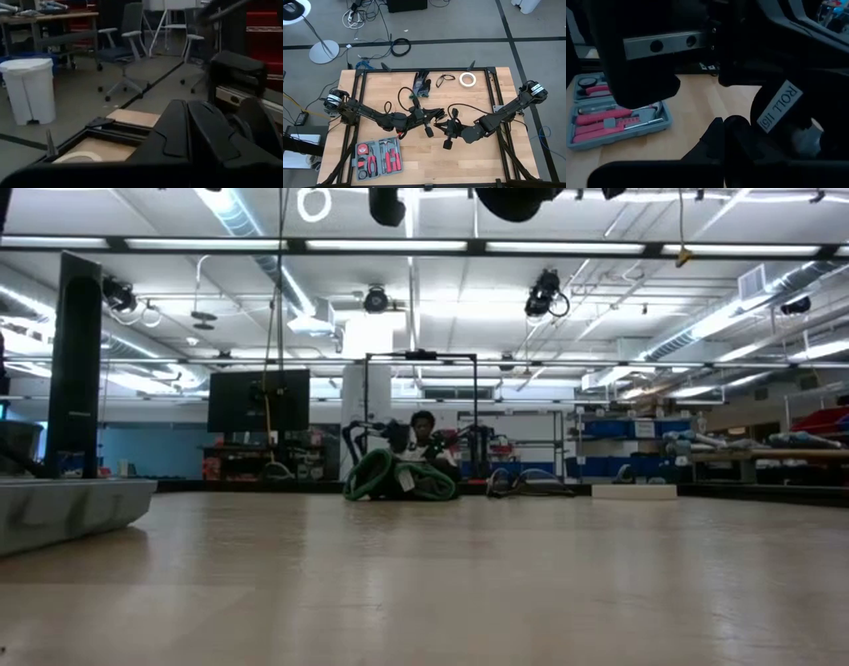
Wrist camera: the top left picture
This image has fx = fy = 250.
### Tell me the actual length of the white bin near column 30, row 89. Report lengths in meters.
Around 0.61 m.

